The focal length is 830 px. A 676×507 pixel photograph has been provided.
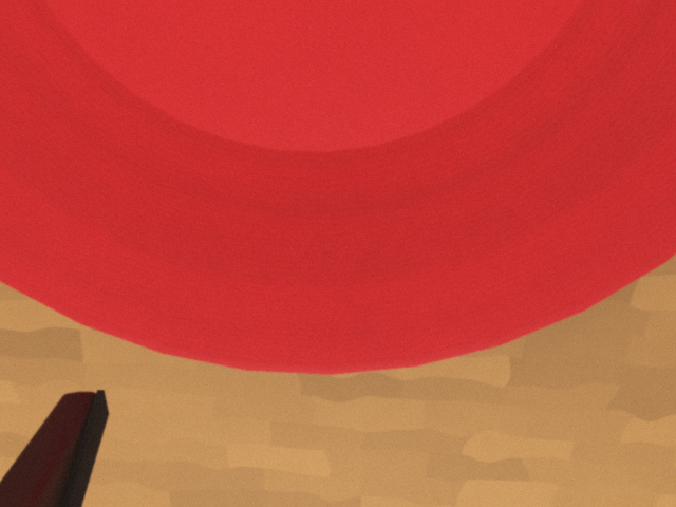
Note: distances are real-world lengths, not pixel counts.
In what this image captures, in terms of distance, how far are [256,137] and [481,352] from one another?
0.260 ft

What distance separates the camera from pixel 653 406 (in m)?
0.217

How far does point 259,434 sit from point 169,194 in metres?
0.075

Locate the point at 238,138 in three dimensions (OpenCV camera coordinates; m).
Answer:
(-0.022, -0.025, 0.183)

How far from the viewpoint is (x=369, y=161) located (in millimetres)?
184

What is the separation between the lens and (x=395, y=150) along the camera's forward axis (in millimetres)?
184

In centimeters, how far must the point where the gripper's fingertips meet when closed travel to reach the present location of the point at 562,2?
10.6

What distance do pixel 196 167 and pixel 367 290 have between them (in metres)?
0.047

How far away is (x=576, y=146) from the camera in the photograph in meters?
0.177

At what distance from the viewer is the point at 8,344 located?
0.691 ft

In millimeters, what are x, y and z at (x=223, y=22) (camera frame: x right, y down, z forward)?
(-24, -48, 173)

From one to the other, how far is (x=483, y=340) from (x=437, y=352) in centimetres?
1.0

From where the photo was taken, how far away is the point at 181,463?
0.226 meters

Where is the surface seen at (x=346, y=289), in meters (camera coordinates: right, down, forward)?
(0.002, 0.008, 0.186)

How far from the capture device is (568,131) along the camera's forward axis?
17.7cm

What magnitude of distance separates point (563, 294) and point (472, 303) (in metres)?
0.019

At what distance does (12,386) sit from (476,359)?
121 millimetres

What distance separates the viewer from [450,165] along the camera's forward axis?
0.182 metres

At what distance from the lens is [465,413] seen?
0.219 meters
